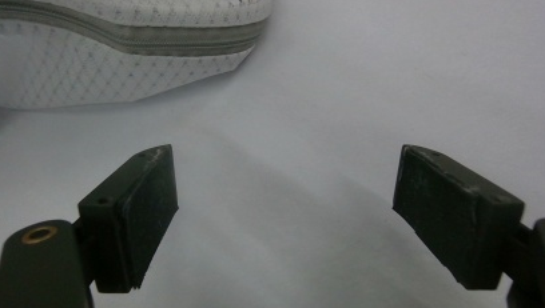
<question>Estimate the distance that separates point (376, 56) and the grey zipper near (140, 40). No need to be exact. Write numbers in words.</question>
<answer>one hundred seventeen millimetres</answer>
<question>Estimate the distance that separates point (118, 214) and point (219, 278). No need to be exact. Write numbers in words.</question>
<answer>sixty-five millimetres</answer>
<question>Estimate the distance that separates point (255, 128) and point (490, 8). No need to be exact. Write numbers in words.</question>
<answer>one hundred fifty millimetres</answer>
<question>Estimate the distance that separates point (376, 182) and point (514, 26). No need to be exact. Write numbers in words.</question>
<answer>one hundred twenty-one millimetres</answer>
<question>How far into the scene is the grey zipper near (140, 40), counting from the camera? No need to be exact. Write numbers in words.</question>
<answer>one hundred twenty millimetres</answer>
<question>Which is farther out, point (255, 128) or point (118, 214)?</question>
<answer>point (255, 128)</answer>
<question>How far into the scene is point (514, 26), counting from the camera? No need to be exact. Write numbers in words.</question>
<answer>one hundred fifty-six millimetres</answer>
